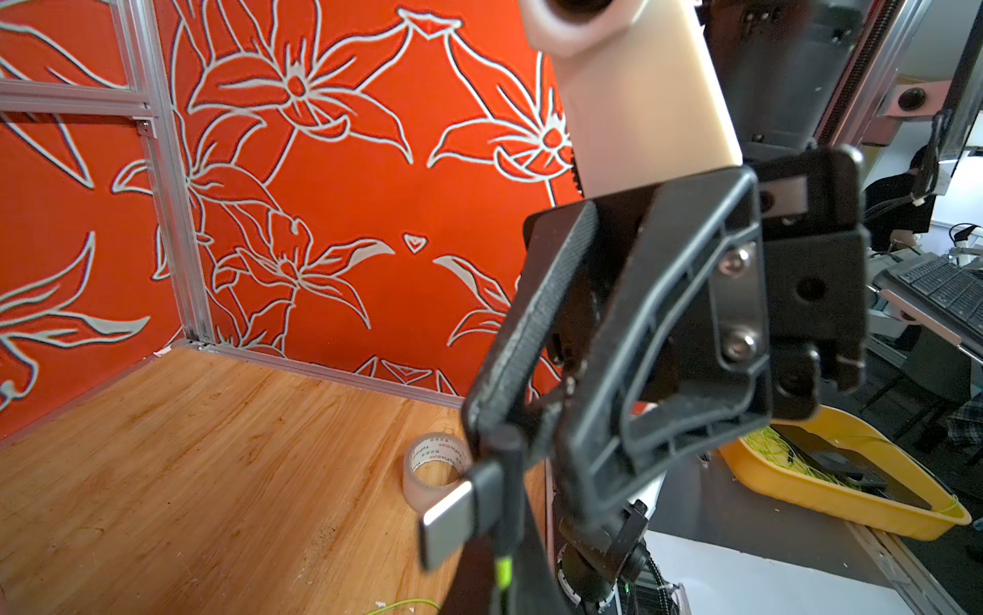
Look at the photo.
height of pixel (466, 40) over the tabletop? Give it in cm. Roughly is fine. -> 55 cm
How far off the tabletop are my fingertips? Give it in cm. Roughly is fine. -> 36 cm
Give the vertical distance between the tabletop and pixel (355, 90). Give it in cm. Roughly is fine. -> 46 cm
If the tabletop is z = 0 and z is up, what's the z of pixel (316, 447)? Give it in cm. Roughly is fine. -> 0 cm
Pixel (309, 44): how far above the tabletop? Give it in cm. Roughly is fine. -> 51 cm
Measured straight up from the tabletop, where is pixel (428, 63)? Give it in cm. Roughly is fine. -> 51 cm
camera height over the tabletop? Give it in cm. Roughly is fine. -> 45 cm
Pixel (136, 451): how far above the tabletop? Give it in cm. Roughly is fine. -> 0 cm
